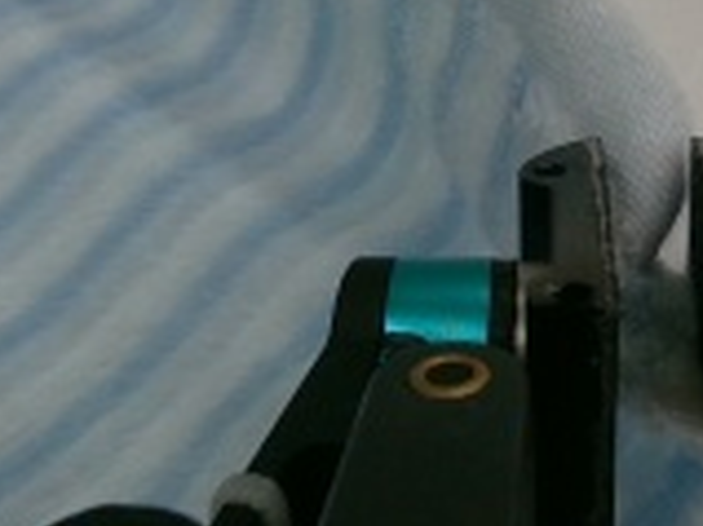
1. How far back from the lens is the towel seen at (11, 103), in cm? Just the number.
18.8
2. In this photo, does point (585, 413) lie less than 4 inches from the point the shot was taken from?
Yes.
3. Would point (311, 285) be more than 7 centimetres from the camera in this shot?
Yes.
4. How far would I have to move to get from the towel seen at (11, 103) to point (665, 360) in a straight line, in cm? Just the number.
13.2
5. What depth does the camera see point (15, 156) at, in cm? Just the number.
18.2
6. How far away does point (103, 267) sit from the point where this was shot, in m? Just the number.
0.168
